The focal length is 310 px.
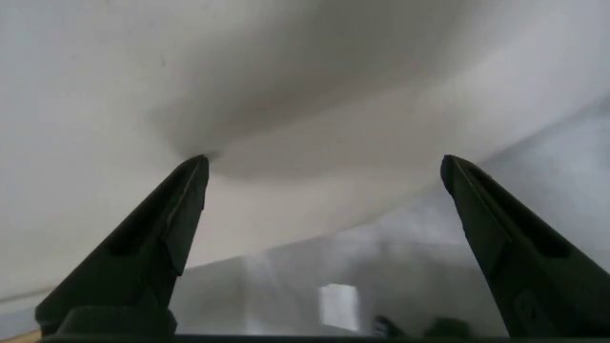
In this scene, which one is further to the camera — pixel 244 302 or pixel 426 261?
pixel 244 302

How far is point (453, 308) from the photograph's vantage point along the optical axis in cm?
58.7

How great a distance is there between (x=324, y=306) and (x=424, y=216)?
1.131 feet

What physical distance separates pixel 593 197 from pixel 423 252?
0.910ft

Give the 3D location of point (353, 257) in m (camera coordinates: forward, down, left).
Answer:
(0.711, 0.199, -0.113)

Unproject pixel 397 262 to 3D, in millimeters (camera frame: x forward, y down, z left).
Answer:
(647, 191, -197)

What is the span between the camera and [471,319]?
0.568 meters

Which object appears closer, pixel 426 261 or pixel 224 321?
pixel 426 261

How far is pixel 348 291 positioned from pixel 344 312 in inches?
2.22

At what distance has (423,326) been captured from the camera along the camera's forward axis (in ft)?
2.033

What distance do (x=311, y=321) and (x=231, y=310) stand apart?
0.232m

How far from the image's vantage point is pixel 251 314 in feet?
2.961

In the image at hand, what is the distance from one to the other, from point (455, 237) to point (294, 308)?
0.461 meters

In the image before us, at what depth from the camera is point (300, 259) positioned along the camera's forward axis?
2.636 ft

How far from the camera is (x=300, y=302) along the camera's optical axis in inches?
31.89

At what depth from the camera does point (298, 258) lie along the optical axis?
31.81 inches

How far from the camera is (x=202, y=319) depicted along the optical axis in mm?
793

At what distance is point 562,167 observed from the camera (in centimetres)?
47.9

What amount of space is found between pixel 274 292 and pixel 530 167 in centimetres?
67.0

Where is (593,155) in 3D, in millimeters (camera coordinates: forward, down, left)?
(458, -22, -431)
